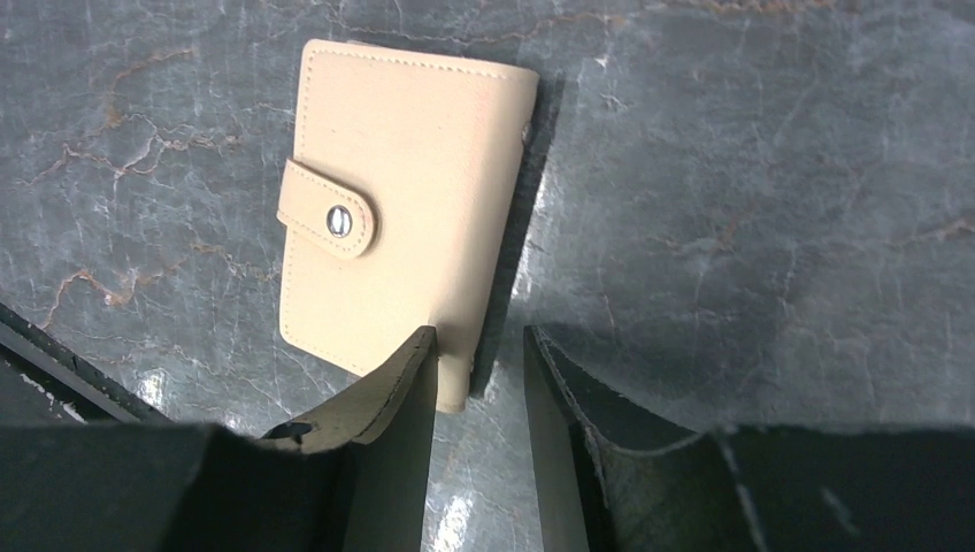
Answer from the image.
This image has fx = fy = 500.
**Lateral offset, tool tip to the card holder at <411, 120>? Report lengths in centimeters. Reply in plain English.**
The arm's lateral step to align the jaws with the card holder at <411, 120> is 2.0 cm left.

**So how far away from us is the card holder at <411, 120> in this picture? Report lengths in centimeters. Reply in plain English.**
In this image, the depth of the card holder at <411, 120> is roughly 14.3 cm.

